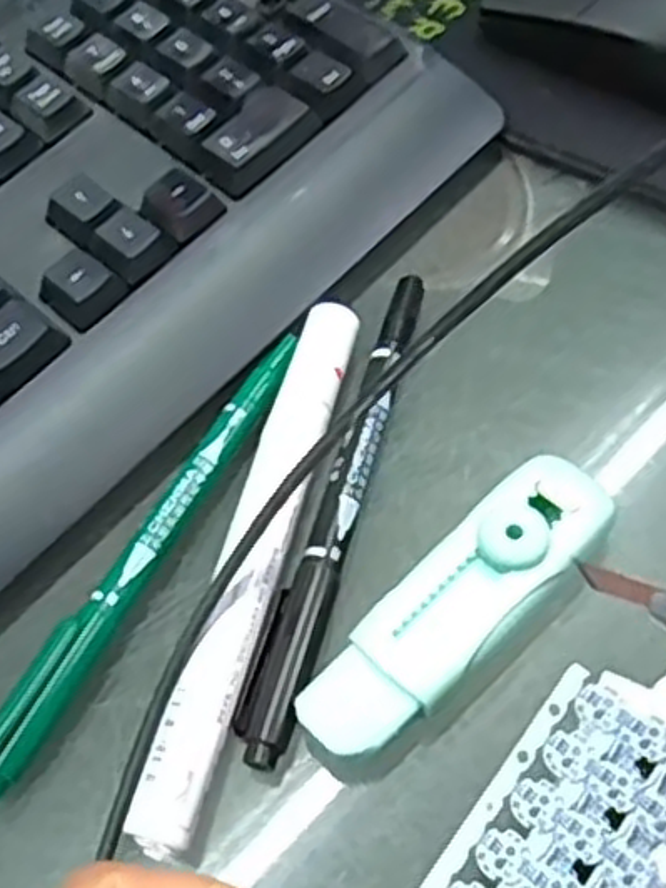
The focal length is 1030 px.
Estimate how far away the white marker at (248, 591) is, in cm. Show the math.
Opposite edges: (340, 302), (150, 855)
Physical size across the view ≈ 14.1 cm
Apparent size = sqrt((340 - 150)^2 + (855 - 302)^2) = 585 px
Depth = focal length * physical size / apparent size = 1030 * 14.1 / 585 = 24.8 cm
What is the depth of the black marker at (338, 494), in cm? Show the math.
Opposite edges: (419, 278), (249, 768)
Physical size across the view ≈ 12.8 cm
Apparent size = sqrt((419 - 249)^2 + (768 - 278)^2) = 519 px
Depth = focal length * physical size / apparent size = 1030 * 12.8 / 519 = 25.4 cm
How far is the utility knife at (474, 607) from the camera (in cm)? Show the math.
Opposite edges: (318, 743), (591, 476)
Physical size across the view ≈ 8.6 cm
Apparent size = sqrt((591 - 318)^2 + (743 - 476)^2) = 382 px
Depth = focal length * physical size / apparent size = 1030 * 8.6 / 382 = 23.2 cm
